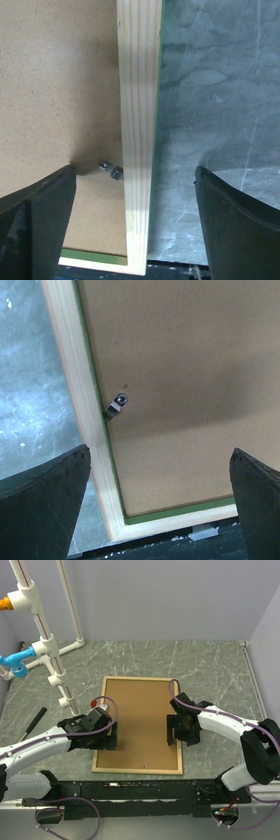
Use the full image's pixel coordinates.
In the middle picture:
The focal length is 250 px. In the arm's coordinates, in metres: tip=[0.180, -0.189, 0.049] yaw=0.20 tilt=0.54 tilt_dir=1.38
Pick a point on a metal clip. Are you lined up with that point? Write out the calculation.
Metal clip: at (115, 405)
Spot straight below the gripper: (150, 426)
Gap right in the image ≈ -0.024 m
Gap up in the image ≈ 0.018 m
Image right, in the arm's axes = (cos(yaw), sin(yaw)) = (cos(0.20), sin(0.20)) = (0.980, 0.199)
Image up, in the arm's axes = (-sin(yaw), cos(yaw)) = (-0.199, 0.980)
Move = gap right · image right + gap up · image up = -0.024 · (0.980, 0.199) + 0.018 · (-0.199, 0.980) = (-0.027, 0.013) m
New position = tip + move = (0.180, -0.189) + (-0.027, 0.013) = (0.153, -0.176) m
Distance to move = √((-0.027)² + 0.013²) = 0.030 m
Lined up (within 0.02 m)? 0.030 ≥ 0.02, so no
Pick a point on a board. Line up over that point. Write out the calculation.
Board: at (250, 367)
Spot straight below the gripper: (150, 426)
Gap right in the image ≈ 0.073 m
Gap up in the image ≈ 0.040 m
Image right, in the arm's axes = (cos(yaw), sin(yaw)) = (cos(0.20), sin(0.20)) = (0.980, 0.199)
Image up, in the arm's axes = (-sin(yaw), cos(yaw)) = (-0.199, 0.980)
Move = gap right · image right + gap up · image up = 0.073 · (0.980, 0.199) + 0.040 · (-0.199, 0.980) = (0.064, 0.054) m
New position = tip + move = (0.180, -0.189) + (0.064, 0.054) = (0.244, -0.135) m
Distance to move = √(0.064² + 0.054²) = 0.084 m
Already lined up (within 0.02 m)? 0.084 ≥ 0.02, so no
